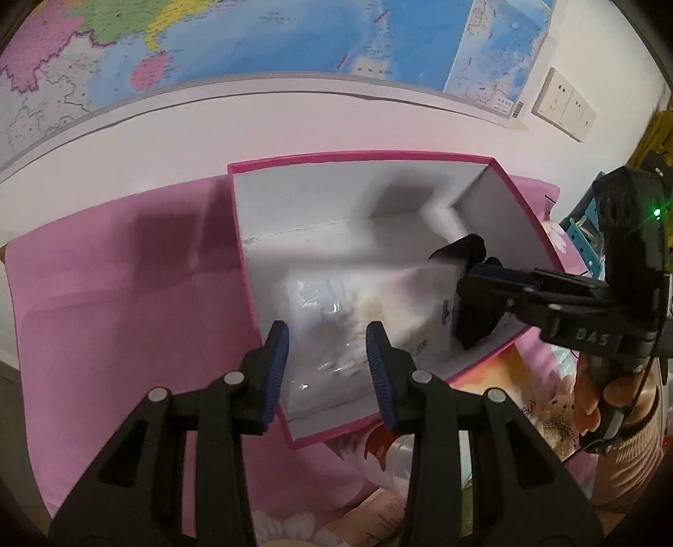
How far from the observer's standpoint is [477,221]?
0.29 meters

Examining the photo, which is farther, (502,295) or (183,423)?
(502,295)

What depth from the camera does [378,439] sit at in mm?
108

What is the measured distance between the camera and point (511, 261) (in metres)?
0.25

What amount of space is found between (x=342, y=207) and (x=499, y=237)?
0.19 meters

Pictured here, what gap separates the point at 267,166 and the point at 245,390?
0.488ft

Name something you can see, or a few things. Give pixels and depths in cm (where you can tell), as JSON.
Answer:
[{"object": "pink cloth", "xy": [105, 294], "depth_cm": 20.2}, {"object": "wall map", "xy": [252, 38]}, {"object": "small plush toy", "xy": [555, 412]}, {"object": "black cloth", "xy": [460, 250], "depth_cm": 23.0}, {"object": "pink-rimmed white box", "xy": [269, 219], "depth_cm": 22.5}]

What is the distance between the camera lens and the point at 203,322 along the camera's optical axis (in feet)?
0.68

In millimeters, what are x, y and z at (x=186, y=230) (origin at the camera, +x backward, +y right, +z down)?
(-230, -140, -34)

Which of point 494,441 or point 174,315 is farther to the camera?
point 174,315

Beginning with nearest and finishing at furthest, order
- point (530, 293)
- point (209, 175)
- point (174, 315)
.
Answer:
point (530, 293), point (174, 315), point (209, 175)

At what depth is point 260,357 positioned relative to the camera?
0.09m

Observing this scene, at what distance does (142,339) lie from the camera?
0.616 ft

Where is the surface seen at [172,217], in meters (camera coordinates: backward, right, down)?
(-0.219, -0.151, -0.047)

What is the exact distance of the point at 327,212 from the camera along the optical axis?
9.58 inches

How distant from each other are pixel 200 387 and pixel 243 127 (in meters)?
0.23

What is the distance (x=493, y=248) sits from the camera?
271 millimetres

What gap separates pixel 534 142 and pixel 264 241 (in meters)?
0.44
